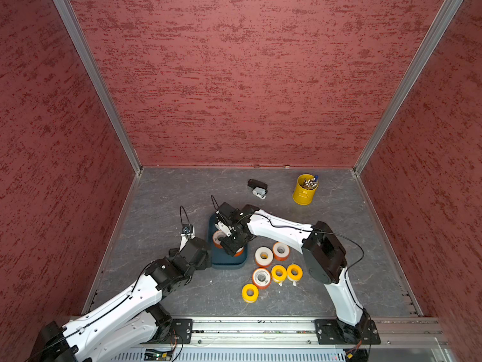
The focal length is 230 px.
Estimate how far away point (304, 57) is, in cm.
83.7
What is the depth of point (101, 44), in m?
0.81
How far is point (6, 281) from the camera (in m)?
0.56
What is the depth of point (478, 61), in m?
0.65
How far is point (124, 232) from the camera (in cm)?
100.2
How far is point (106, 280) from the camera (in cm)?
86.5
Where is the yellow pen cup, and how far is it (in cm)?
(307, 184), 94.4 cm
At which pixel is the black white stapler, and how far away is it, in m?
(259, 190), 1.098 m
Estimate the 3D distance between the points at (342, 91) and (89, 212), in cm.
109.9
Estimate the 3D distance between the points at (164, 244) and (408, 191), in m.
1.01
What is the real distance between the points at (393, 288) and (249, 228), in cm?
63.7
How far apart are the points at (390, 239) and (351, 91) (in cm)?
66.4
